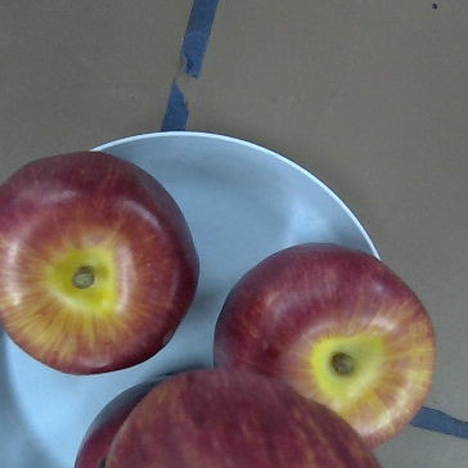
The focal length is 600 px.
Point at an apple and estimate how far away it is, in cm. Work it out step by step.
Location: (89, 262)
Edges: (53, 157), (123, 367)
Size in pixels = sqrt((123 - 53)**2 + (367 - 157)**2) = 221 px
Physical size ~ 7.4 cm
Distance from the camera = focal length * physical size / size in pixels = 600 * 7.4 / 221 = 20.1 cm
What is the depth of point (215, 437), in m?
0.109
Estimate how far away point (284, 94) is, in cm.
25.7
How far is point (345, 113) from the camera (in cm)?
25.9
